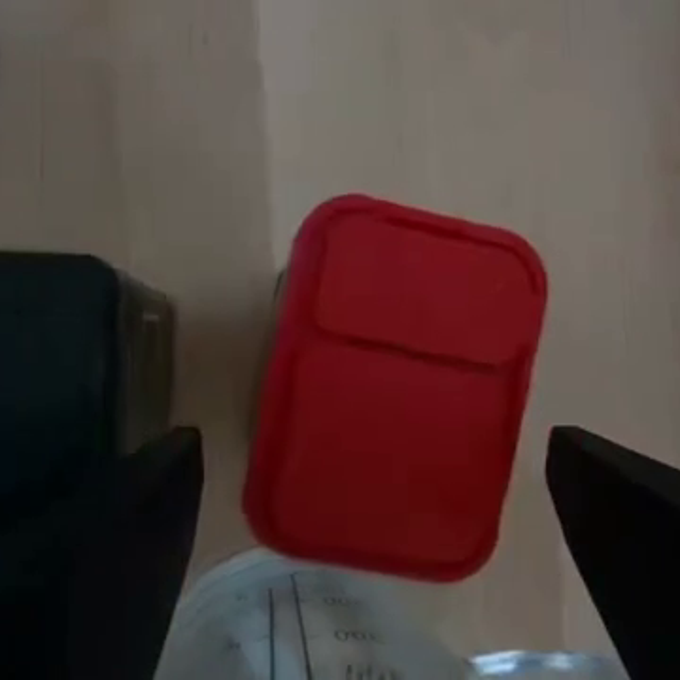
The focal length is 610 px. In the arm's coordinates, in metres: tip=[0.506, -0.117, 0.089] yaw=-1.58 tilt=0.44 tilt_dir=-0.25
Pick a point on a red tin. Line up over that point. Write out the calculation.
Red tin: pixel (395, 386)
Spot straight below the gripper: (377, 452)
Gap right in the image ≈ 0.002 m
Gap up in the image ≈ 0.012 m
Image right, in the arm's axes = (cos(yaw), sin(yaw)) = (cos(-1.58), sin(-1.58)) = (-0.009, -1.000)
Image up, in the arm's axes = (-sin(yaw), cos(yaw)) = (1.000, -0.009)
Move = gap right × image right + gap up × image up = 0.002 × (-0.009, -1.000) + 0.012 × (1.000, -0.009) = (0.012, -0.002) m
Goal = tip + move = (0.506, -0.117) + (0.012, -0.002) = (0.518, -0.119) m
Length of the move = √(0.012² + (-0.002)²) = 0.012 m
Already lined up (within 0.02 m)? 0.012 < 0.02, so yes
